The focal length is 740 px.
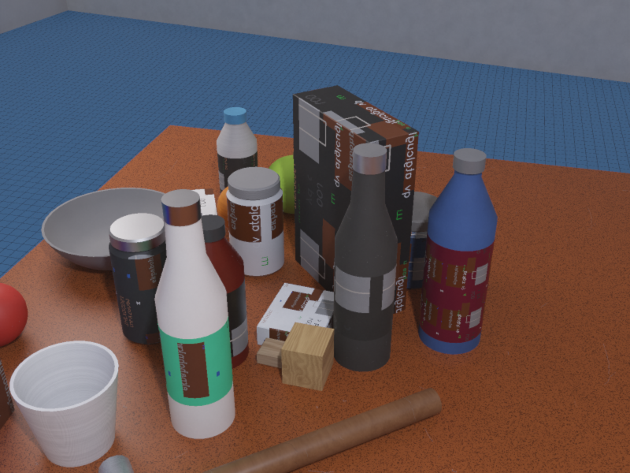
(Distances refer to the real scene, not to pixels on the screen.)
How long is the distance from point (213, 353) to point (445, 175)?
611 millimetres

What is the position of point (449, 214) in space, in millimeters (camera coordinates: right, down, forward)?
(127, -21, 705)

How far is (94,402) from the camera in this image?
610 mm

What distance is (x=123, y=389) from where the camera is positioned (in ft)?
2.40

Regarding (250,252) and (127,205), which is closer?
(250,252)

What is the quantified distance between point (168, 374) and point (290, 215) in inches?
16.50

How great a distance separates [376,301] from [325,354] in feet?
0.24

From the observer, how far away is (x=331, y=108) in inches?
30.81

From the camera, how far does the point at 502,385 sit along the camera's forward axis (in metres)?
0.74

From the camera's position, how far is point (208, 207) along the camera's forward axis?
3.439ft

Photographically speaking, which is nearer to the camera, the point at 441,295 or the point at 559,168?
the point at 441,295

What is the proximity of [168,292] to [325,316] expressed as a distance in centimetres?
23.1

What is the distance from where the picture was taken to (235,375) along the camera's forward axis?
2.457ft

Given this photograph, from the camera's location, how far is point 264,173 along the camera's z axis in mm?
871

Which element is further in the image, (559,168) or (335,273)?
(559,168)

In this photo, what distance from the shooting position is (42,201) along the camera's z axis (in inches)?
109.38

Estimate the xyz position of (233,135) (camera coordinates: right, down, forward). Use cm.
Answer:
(-10.8, -13.4, 98.6)
